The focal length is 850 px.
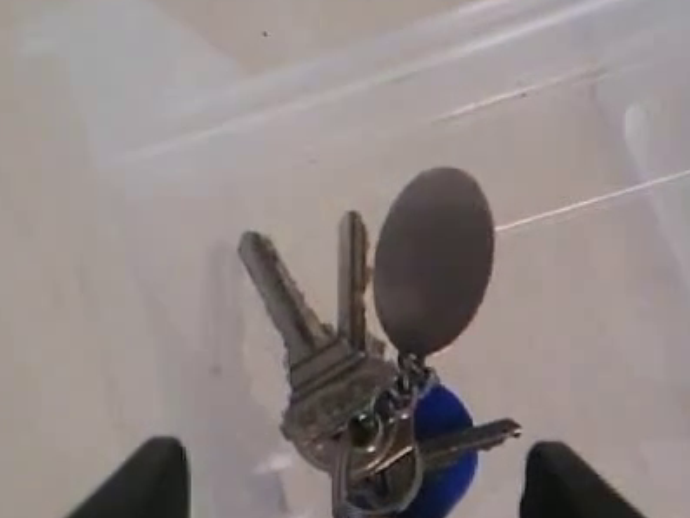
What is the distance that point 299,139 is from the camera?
31.0 cm

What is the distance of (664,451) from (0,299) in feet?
0.782

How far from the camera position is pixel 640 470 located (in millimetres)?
303

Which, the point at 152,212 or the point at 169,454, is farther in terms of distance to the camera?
the point at 152,212

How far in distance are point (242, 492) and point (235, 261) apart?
0.080 metres

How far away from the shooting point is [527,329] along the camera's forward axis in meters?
0.307

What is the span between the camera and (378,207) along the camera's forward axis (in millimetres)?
309

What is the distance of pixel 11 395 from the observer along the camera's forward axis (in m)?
0.293

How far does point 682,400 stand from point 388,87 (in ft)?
0.512

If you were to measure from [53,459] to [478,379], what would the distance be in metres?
0.148

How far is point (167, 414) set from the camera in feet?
0.969

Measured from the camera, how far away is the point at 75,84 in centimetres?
30.8

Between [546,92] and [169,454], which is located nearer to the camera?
[169,454]

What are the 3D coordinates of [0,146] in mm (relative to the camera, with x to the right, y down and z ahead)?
(-119, -39, 303)

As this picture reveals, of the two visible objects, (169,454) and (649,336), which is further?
(649,336)

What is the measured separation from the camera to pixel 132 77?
309 mm

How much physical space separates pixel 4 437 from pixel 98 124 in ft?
0.365

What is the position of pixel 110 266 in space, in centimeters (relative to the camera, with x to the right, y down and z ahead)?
(-8.1, 0.3, 30.0)

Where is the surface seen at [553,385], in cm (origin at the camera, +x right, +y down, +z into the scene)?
(7.5, 4.5, 30.5)

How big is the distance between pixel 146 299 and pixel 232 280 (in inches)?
1.17

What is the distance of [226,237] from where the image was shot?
0.304 metres
